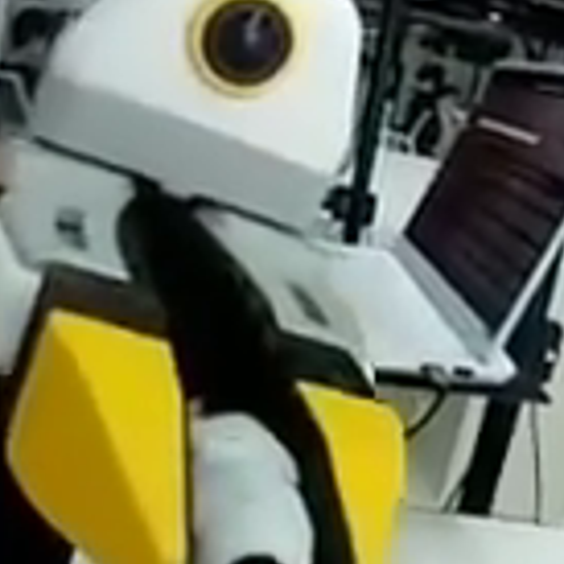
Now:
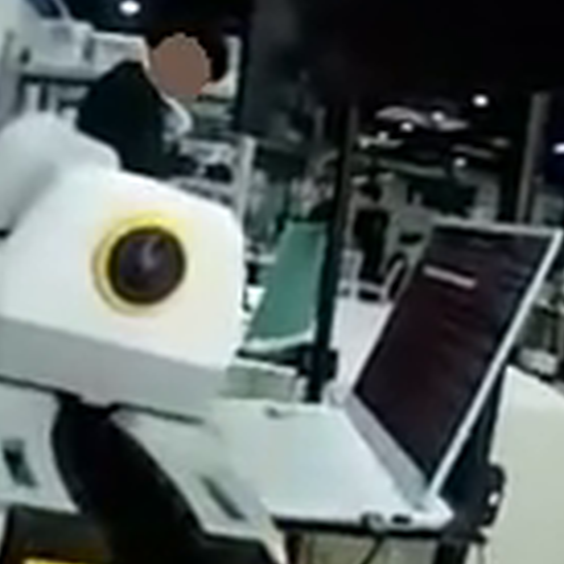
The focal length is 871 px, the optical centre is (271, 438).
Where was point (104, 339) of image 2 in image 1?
[195, 121]
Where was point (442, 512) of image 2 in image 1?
[505, 367]
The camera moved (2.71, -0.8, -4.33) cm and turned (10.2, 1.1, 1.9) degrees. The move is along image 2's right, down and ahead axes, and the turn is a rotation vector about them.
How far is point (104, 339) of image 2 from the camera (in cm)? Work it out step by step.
Same point in image 1: (195, 121)
Lens distortion: too large to triangulate
Depth by eye ≈ 23.3 cm
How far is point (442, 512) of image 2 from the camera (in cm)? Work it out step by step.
Same point in image 1: (505, 367)
Lens distortion: too large to triangulate
Depth by eye ≈ 69.2 cm
